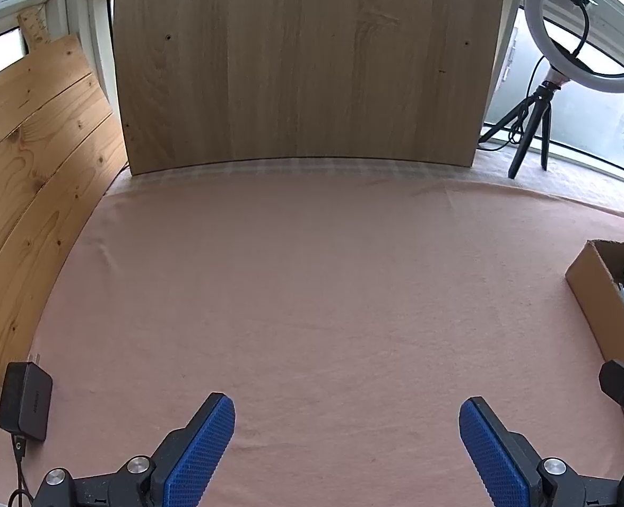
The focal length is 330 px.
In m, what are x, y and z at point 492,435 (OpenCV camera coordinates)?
(0.051, 0.050, 0.071)

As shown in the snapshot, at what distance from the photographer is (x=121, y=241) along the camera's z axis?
35.2cm

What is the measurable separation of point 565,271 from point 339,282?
0.973 feet

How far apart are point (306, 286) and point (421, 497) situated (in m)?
0.206

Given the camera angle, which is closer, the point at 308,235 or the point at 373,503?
the point at 373,503

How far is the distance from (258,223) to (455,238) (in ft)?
0.744

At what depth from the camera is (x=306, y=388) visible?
0.234 m

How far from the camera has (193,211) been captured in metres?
0.385

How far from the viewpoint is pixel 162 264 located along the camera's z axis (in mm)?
324

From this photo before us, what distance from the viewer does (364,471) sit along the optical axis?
0.188 m

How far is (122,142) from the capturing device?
0.482 metres

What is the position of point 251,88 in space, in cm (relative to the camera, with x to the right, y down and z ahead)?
(-8.7, -23.0, 40.6)

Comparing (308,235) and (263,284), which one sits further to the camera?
(308,235)

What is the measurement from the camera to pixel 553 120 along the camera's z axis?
1.798 ft

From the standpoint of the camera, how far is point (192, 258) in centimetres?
33.0

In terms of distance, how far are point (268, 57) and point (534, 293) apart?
0.440 metres

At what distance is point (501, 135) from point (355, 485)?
2.230 ft

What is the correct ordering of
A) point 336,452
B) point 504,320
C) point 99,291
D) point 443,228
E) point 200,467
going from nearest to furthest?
point 200,467 → point 336,452 → point 504,320 → point 99,291 → point 443,228

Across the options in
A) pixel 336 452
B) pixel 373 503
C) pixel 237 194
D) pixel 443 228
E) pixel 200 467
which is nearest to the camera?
pixel 200 467

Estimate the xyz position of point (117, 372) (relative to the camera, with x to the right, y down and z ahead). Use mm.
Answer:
(-176, 96, 238)

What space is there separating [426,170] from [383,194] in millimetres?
109

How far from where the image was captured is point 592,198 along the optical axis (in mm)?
477

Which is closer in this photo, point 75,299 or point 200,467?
point 200,467
